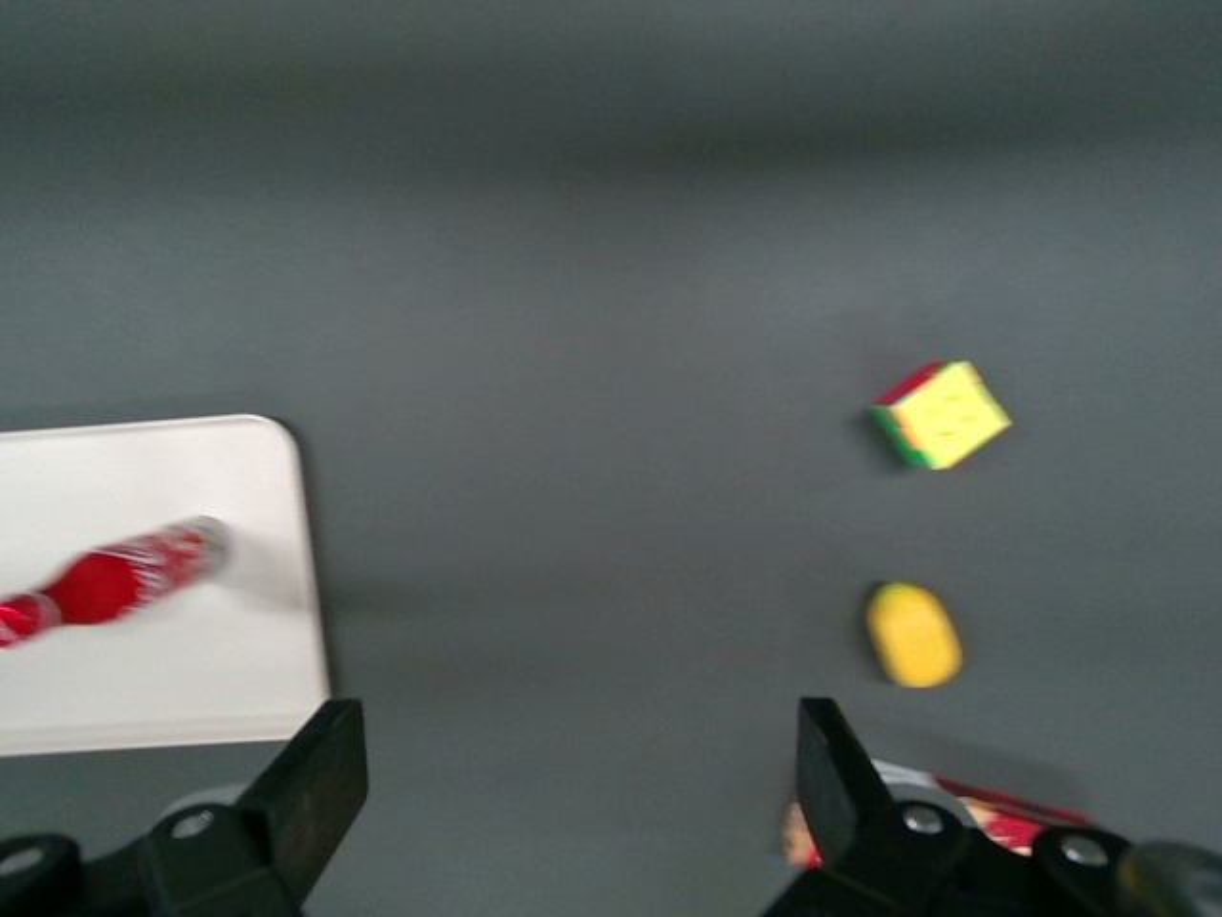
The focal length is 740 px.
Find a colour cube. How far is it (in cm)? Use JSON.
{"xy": [940, 413], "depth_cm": 51.4}
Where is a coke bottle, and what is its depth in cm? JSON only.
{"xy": [113, 574], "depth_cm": 47.4}
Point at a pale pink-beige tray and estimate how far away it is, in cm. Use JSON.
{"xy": [191, 669], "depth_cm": 60.5}
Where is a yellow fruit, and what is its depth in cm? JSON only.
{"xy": [913, 635], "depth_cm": 53.9}
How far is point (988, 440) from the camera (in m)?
0.571
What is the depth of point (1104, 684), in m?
0.588
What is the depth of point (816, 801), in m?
0.120
